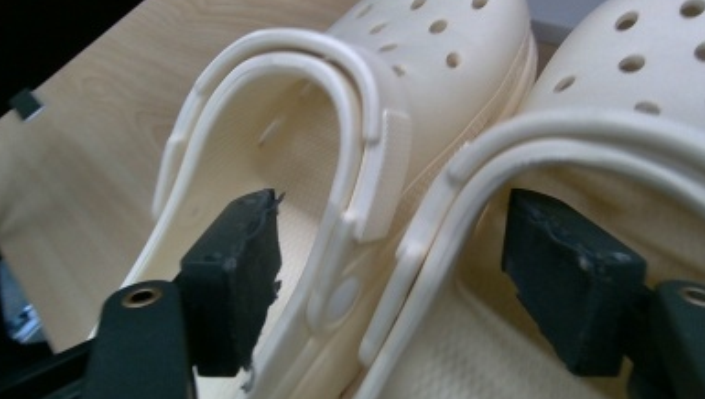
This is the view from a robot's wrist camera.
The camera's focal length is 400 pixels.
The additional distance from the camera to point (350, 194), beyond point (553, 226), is 3.0 centimeters.
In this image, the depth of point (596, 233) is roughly 7.5 centimeters.
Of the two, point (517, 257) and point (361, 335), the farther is point (361, 335).
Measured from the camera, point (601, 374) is 7.1 centimeters away.
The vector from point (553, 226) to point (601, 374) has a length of 2.8 centimeters.
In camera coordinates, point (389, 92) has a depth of 10.7 centimeters.
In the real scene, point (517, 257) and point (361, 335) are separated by 7.1 centimeters, point to point.
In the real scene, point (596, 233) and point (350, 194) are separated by 5.9 centimeters, point to point.
